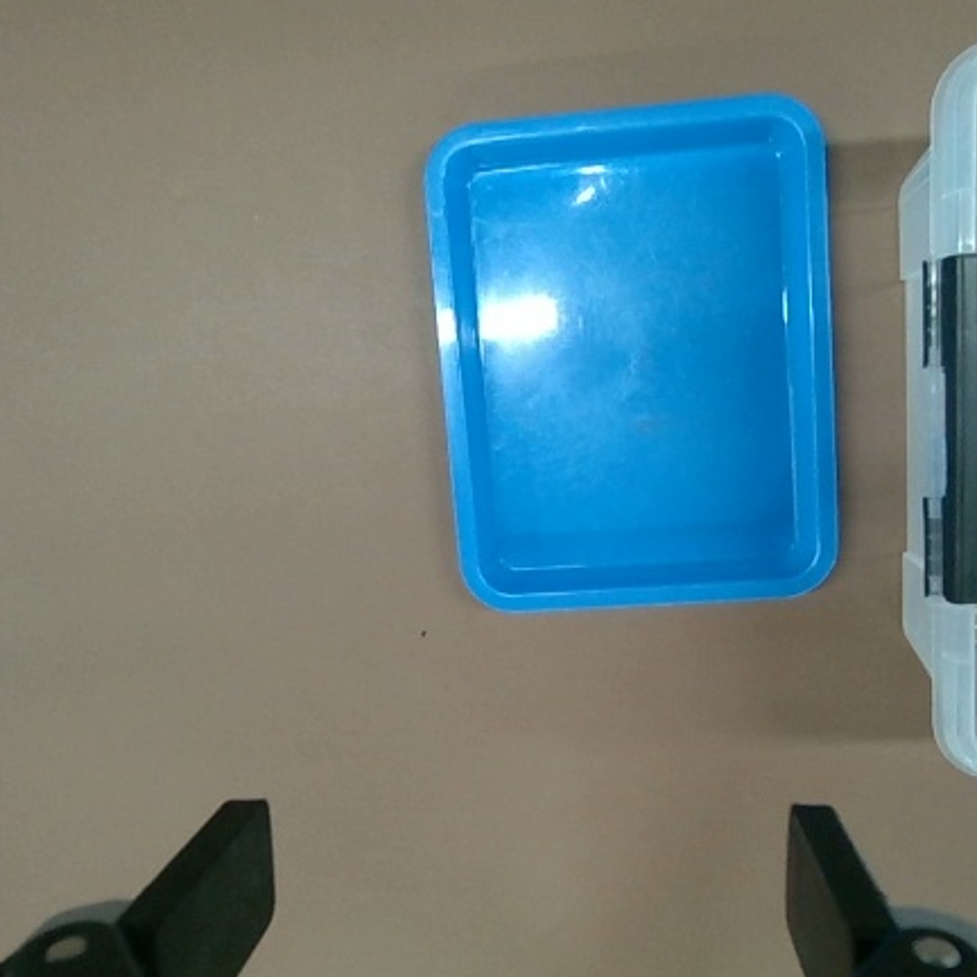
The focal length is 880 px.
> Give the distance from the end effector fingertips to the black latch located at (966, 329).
37.2 centimeters
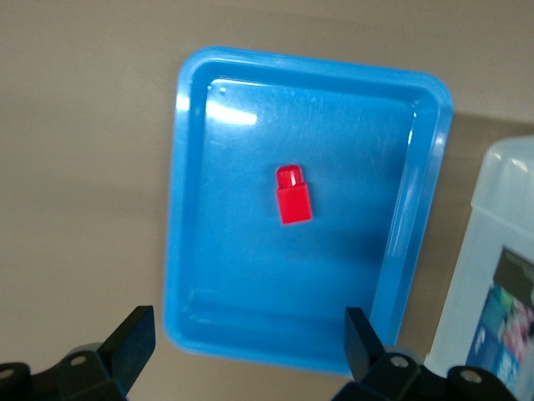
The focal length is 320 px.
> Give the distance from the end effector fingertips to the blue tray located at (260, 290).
22.1 centimeters
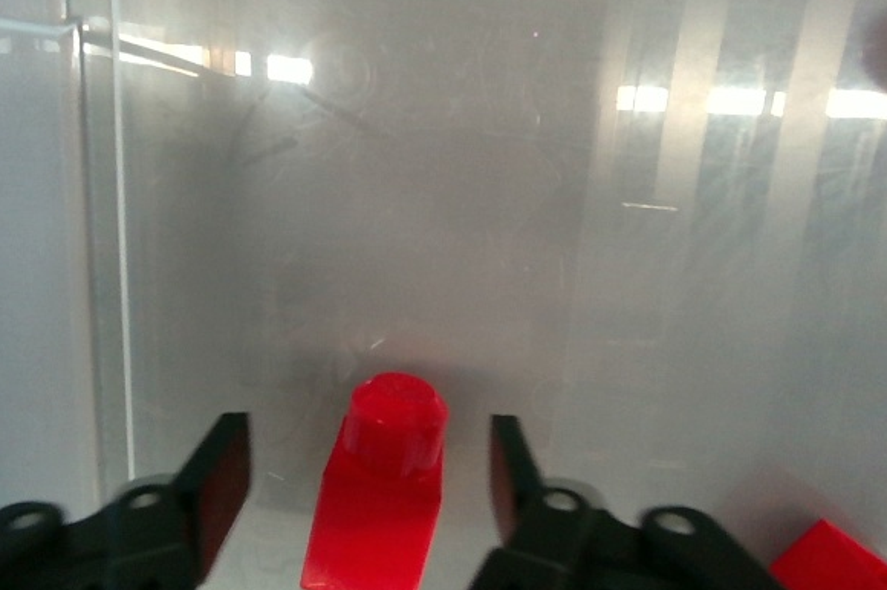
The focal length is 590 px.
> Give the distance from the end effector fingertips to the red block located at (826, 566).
13.3 centimeters
